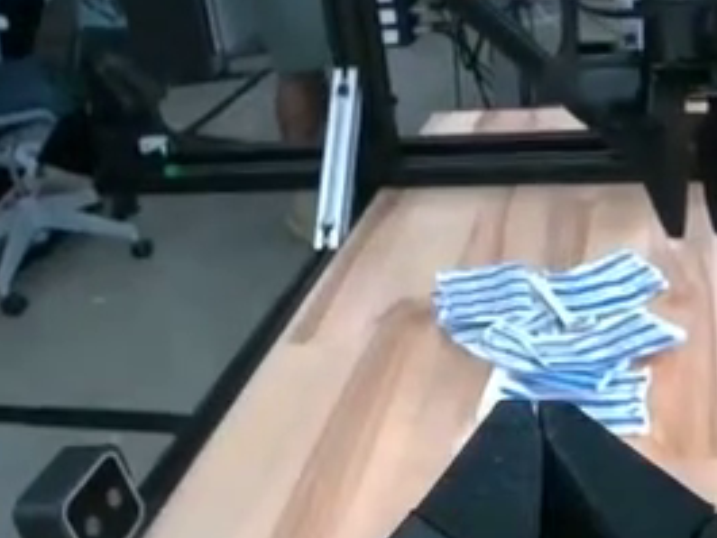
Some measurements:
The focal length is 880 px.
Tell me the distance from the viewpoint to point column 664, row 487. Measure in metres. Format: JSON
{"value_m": 0.076}
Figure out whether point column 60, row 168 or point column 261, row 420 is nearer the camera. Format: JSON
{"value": "point column 261, row 420"}
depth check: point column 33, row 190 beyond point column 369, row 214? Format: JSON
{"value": true}
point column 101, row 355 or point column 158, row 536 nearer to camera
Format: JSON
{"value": "point column 158, row 536"}
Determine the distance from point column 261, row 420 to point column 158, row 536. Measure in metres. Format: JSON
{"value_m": 0.094}
